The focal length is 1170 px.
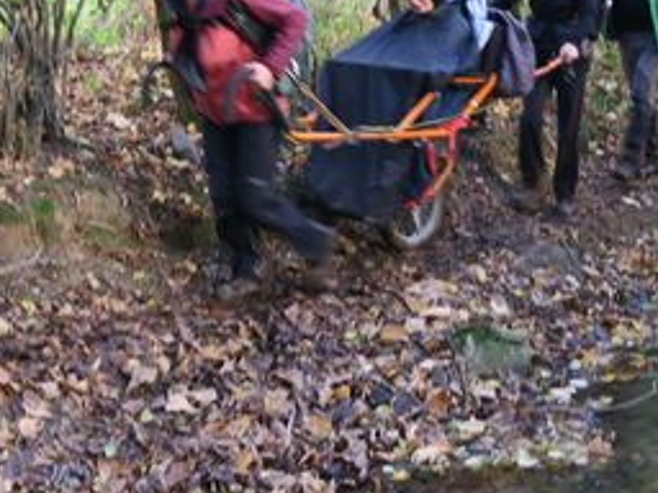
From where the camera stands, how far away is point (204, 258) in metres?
7.53

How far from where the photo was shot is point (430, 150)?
765 centimetres

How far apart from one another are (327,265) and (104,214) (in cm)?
139

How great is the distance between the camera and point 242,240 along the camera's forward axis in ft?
23.0

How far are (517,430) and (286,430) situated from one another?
1161 millimetres

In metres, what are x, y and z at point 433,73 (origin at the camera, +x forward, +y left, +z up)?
(7.31, -0.65, 1.09)

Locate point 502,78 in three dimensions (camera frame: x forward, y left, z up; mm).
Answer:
(7635, -1142, 1114)

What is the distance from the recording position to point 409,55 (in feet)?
24.4

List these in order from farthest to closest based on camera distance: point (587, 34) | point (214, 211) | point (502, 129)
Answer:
point (502, 129)
point (587, 34)
point (214, 211)

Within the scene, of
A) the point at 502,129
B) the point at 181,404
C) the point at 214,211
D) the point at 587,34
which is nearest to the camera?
the point at 181,404

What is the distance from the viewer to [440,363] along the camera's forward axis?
6.47 meters

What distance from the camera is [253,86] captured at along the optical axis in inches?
250

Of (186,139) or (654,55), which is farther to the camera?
(654,55)

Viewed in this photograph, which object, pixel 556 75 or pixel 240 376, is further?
pixel 556 75

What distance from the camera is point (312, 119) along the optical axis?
7.12 meters

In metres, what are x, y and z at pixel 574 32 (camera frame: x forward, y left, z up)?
(8.74, -1.87, 1.64)

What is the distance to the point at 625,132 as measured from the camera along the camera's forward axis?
11332 millimetres

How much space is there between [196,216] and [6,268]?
1.55 meters

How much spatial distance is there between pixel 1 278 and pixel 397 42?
9.15 ft

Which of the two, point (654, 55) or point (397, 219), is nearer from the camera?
point (397, 219)

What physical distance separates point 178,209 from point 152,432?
99.2 inches

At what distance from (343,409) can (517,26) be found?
3122 millimetres

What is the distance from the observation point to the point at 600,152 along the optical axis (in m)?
11.1
